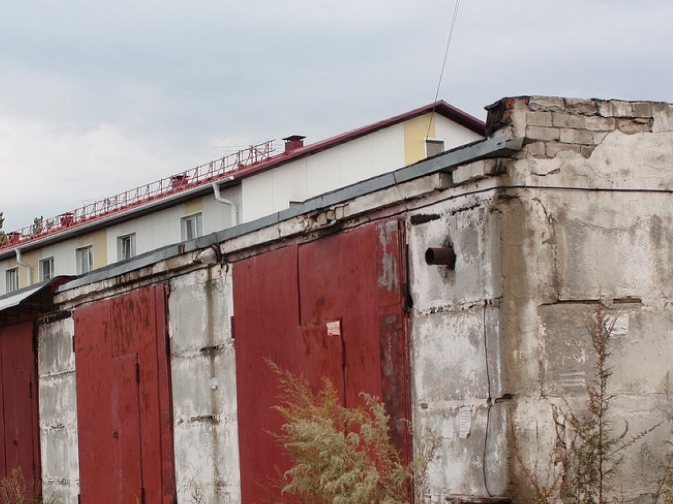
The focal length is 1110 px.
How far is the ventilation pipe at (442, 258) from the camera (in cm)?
836.7
